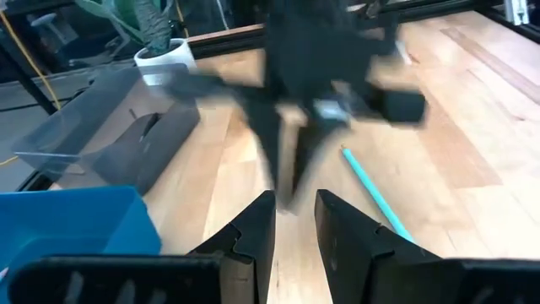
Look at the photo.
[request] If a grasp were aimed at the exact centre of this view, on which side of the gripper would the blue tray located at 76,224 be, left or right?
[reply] Left.
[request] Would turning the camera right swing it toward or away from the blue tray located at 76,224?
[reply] Away from.
